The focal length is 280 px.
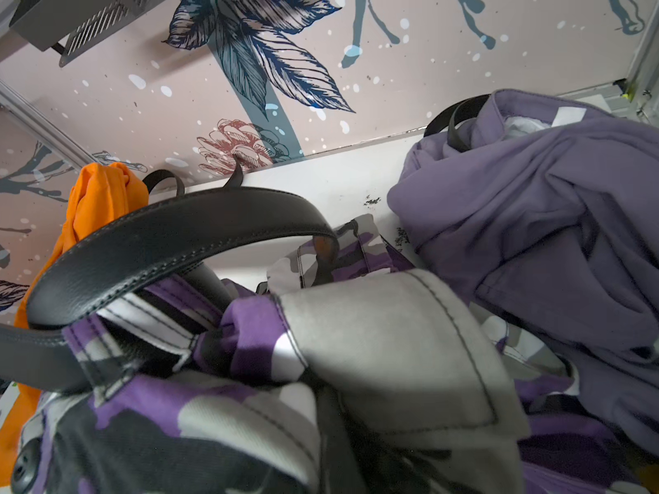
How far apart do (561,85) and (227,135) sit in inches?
25.46

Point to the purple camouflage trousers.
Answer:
(220, 427)

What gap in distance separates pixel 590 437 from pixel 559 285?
0.115m

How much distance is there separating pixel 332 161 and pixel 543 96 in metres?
0.343

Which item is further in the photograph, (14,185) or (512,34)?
(14,185)

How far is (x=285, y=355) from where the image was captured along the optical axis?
0.092m

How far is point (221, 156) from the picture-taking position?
699mm

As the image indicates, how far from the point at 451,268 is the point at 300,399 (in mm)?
282

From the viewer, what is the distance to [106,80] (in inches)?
22.78

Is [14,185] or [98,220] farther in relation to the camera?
[14,185]

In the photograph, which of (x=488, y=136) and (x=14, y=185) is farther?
(x=14, y=185)

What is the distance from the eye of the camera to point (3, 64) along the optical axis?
57.0 centimetres

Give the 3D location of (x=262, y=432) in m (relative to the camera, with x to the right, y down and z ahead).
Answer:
(-0.017, 0.043, 0.068)

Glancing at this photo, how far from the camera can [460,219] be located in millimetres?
317

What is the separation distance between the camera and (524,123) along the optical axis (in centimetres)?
40.6

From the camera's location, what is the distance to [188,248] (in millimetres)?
89

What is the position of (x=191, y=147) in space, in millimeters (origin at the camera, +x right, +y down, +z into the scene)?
(-358, -239, 695)

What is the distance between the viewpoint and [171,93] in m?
0.584
